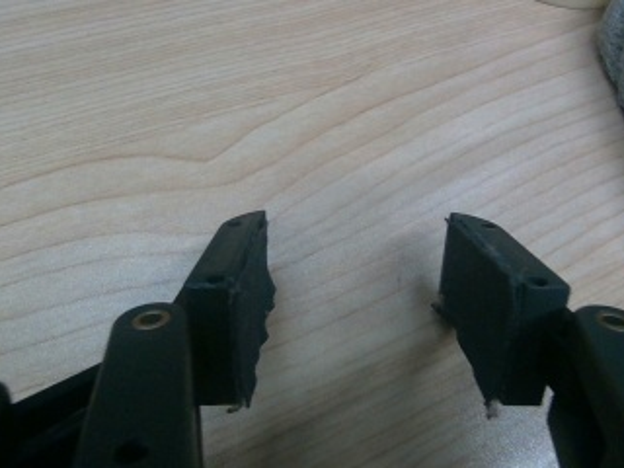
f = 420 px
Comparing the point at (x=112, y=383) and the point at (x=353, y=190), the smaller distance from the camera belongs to the point at (x=112, y=383).
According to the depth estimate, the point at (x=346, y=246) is 115 mm from the camera.
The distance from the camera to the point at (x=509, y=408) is 98 mm.
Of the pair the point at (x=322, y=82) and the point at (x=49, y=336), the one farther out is the point at (x=322, y=82).
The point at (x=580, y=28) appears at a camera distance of 154 mm.
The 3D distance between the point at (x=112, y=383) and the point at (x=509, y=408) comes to 86 mm.
